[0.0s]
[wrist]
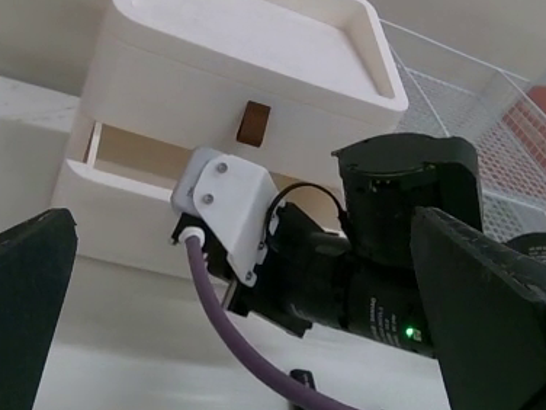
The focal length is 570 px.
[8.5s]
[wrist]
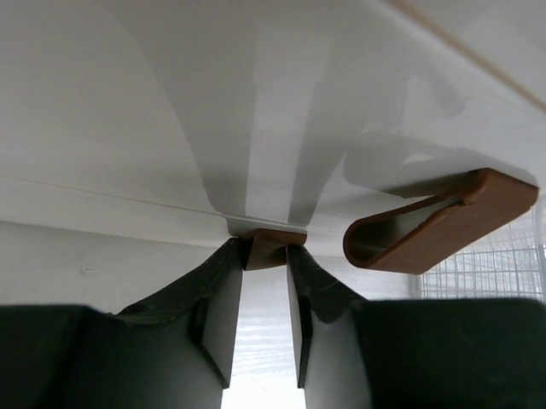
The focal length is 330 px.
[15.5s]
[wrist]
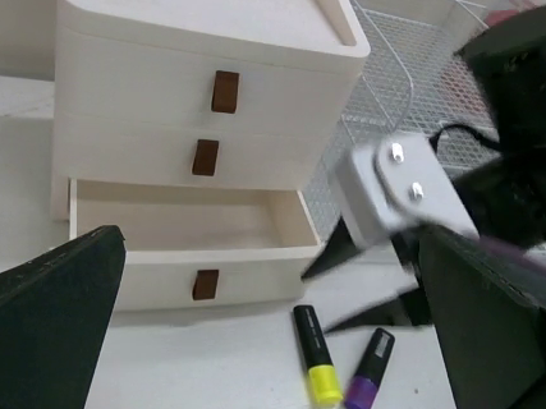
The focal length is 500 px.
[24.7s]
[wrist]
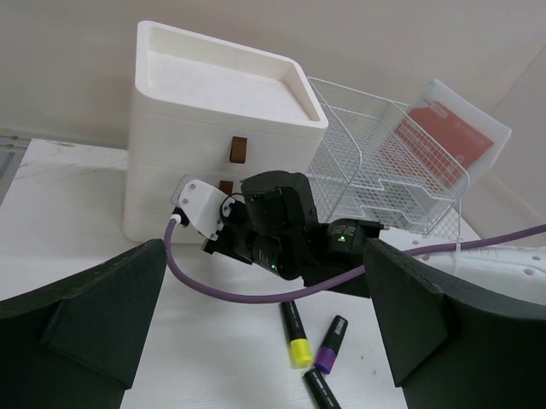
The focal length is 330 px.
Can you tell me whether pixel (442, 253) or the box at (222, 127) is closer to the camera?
Pixel (442, 253)

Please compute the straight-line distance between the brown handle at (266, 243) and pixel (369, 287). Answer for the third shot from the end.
125 millimeters

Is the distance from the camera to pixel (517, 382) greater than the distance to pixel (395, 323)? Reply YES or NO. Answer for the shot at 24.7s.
NO

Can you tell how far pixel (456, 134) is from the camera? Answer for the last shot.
674 millimeters

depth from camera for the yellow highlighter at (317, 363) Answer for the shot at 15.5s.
493 millimeters

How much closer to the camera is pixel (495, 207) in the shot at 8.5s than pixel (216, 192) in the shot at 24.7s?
345 millimeters

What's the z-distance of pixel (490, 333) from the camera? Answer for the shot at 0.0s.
103 millimeters

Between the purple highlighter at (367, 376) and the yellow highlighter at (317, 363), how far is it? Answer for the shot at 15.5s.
52 millimeters

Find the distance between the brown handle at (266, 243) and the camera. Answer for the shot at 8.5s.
137 millimeters

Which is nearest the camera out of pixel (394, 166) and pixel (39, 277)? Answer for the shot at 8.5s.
Pixel (394, 166)

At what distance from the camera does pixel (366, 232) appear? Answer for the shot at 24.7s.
354 millimeters

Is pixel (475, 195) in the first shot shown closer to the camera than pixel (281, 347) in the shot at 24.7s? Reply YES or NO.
YES

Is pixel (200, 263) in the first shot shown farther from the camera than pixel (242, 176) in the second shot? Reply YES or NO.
YES

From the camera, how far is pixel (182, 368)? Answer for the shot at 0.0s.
517 millimeters

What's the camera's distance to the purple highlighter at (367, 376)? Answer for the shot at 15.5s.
498 millimeters

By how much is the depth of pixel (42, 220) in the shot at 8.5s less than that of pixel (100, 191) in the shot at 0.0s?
271 millimeters

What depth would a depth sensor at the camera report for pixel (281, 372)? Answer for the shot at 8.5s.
186 millimeters

